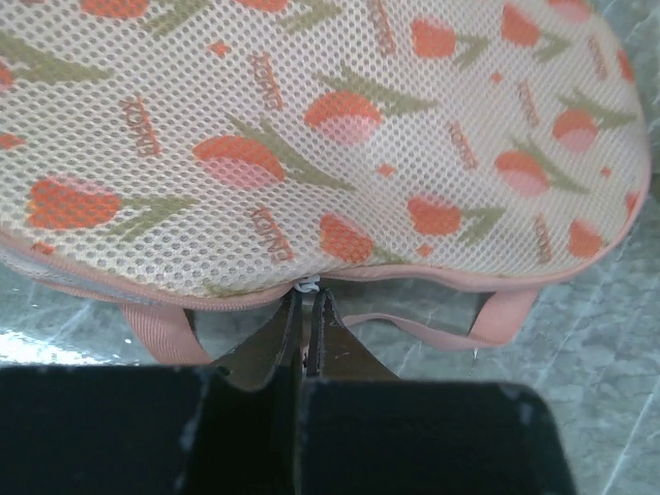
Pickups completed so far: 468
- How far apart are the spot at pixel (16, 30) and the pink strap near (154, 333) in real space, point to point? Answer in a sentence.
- The segment joining the spot at pixel (16, 30) and the pink strap near (154, 333) has a length of 112 mm.
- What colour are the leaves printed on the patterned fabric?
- The leaves are olive green.
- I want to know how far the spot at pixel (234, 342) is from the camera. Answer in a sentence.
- The distance from the camera to the spot at pixel (234, 342) is 179 mm.
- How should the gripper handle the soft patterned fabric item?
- Pinch it gently by the edge and lift slowly so the mesh doesn't snag or tear.
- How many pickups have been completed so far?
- 468 pickups
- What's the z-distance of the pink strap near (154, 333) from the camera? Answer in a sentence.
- The pink strap near (154, 333) has a depth from the camera of 162 mm.
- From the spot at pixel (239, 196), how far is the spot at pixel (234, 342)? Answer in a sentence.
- A straight line from the spot at pixel (239, 196) to the spot at pixel (234, 342) would be 74 mm long.
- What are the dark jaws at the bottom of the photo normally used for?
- They are used to grip and hold objects.
